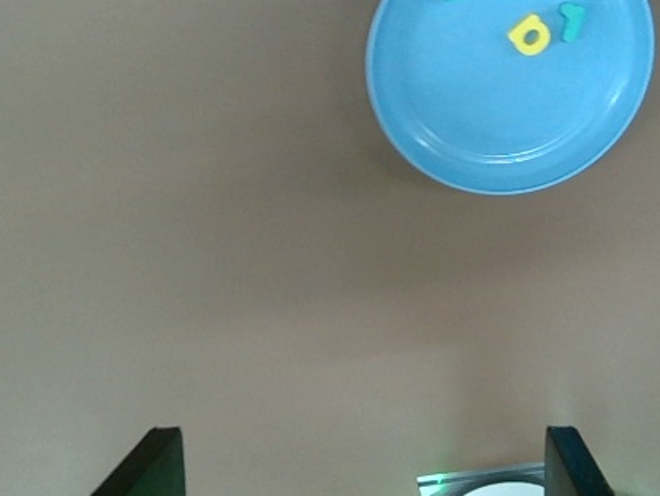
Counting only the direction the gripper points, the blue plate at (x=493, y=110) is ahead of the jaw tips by 30 cm.
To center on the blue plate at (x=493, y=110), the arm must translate right.
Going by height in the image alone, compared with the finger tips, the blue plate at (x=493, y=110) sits higher.
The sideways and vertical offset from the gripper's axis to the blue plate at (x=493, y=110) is 7 cm to the right and 11 cm up.
